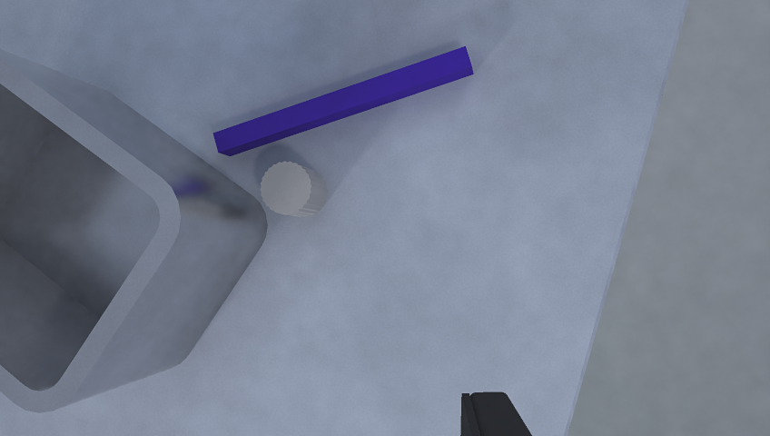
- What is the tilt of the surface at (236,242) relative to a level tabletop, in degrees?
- 90°
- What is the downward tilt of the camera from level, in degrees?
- 79°
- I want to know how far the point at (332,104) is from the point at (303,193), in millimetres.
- 52 mm
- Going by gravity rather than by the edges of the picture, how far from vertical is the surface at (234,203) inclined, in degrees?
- 0°
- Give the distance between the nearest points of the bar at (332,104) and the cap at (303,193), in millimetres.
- 19 mm
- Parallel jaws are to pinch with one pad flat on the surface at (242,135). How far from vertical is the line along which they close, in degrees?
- 0°
